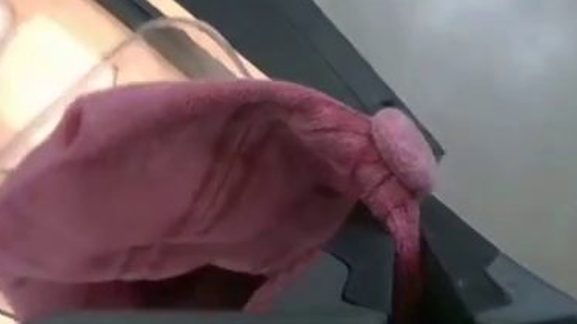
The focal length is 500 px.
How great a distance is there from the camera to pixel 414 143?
9.2 centimetres

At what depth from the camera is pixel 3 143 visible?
35.5 cm

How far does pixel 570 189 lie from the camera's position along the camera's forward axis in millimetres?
1360

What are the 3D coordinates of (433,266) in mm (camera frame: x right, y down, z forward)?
(22, 15, 73)

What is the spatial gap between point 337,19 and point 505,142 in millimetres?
579

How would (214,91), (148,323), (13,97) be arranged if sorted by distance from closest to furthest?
(148,323)
(214,91)
(13,97)

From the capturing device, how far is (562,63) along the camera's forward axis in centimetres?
141.4

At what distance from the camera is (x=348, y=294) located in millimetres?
63

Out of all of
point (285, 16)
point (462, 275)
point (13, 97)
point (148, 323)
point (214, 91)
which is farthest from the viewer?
point (285, 16)

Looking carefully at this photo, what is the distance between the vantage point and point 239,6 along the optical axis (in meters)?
0.781

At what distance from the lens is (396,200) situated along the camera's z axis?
92mm

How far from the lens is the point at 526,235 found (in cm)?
131.9

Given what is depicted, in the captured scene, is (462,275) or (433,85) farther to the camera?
(433,85)

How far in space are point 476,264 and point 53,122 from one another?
34.9cm

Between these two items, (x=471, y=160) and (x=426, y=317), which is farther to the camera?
(x=471, y=160)

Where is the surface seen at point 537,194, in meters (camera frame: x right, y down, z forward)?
(0.699, 0.092, 1.341)

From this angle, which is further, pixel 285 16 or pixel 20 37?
pixel 285 16

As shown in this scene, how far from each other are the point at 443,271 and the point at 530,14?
5.228 ft

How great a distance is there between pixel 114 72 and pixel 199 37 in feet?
0.213

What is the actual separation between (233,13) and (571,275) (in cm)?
116.2

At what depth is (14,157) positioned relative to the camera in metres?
0.356

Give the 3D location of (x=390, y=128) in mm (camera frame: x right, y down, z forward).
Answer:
(19, -6, 92)

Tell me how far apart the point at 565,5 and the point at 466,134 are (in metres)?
0.566
